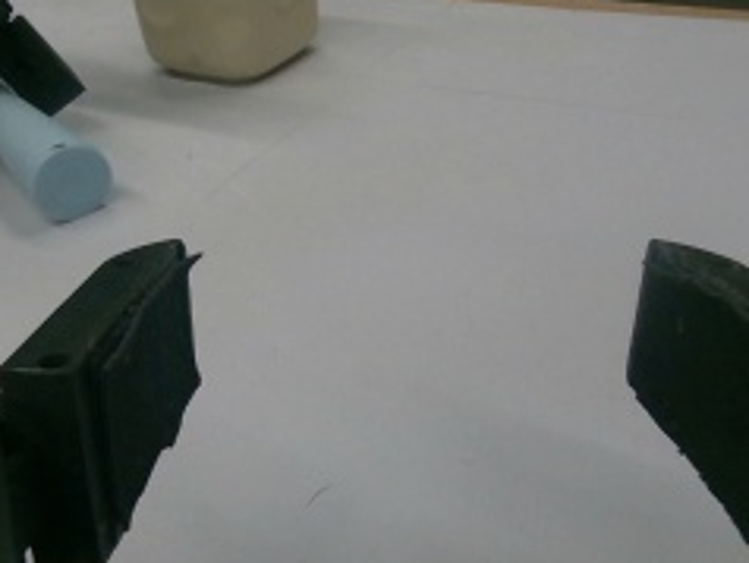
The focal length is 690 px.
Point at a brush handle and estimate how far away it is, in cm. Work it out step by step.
Position in the image: (55, 165)
Edge pixels: (11, 170), (62, 127)
Size in the image = sqrt((62 - 11)**2 + (170 - 127)**2) = 67 px
Actual size ~ 2.5 cm
Depth = focal length * actual size / size in the image = 690 * 2.5 / 67 = 25.7 cm
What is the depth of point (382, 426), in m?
0.172
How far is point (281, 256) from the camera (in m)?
0.234
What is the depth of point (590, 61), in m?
0.364
